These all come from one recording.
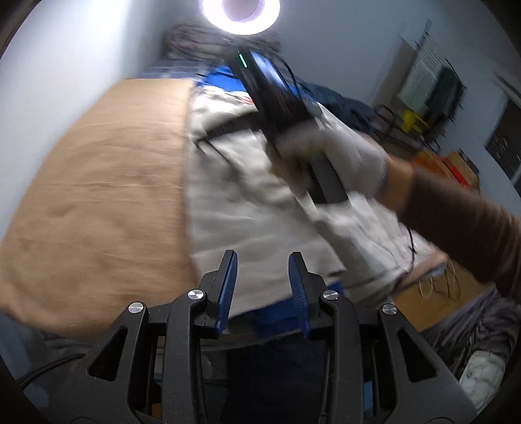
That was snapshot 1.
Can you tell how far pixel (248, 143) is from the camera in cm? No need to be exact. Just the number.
35
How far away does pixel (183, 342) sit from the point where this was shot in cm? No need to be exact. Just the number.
5
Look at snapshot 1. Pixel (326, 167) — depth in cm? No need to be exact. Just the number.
20
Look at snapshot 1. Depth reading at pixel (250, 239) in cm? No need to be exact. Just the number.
23
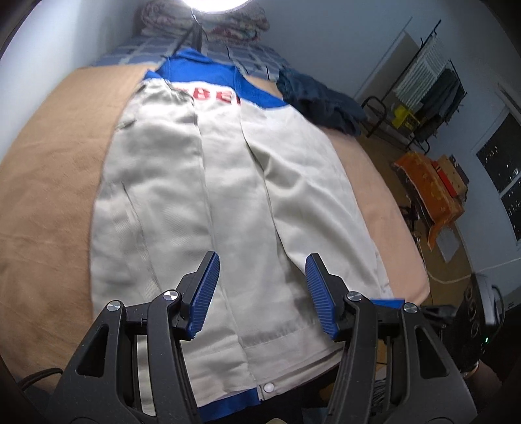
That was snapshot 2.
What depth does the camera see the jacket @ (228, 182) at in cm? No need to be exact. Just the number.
29
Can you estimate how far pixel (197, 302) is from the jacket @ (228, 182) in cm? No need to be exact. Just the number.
23
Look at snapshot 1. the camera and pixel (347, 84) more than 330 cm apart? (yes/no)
no
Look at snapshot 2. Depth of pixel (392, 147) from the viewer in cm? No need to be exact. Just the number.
212
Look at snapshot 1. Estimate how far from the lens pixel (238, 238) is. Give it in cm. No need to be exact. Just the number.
23
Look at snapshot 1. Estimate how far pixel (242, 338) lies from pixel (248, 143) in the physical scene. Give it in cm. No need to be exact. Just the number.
31
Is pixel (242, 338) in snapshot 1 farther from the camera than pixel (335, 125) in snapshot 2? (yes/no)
no
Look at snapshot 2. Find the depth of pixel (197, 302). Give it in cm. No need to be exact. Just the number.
8
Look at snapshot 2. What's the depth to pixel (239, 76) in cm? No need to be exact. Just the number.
52
